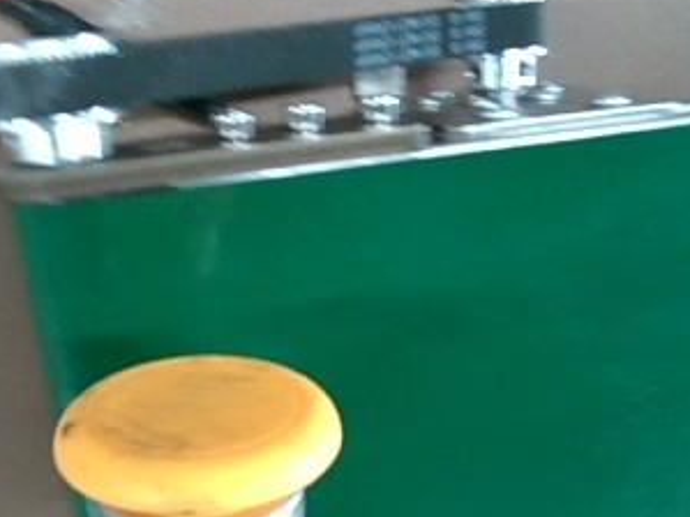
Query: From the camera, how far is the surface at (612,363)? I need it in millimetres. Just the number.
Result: 200
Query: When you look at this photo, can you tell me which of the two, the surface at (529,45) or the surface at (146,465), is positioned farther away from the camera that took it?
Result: surface at (529,45)
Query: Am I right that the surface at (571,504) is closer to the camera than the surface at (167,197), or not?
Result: No
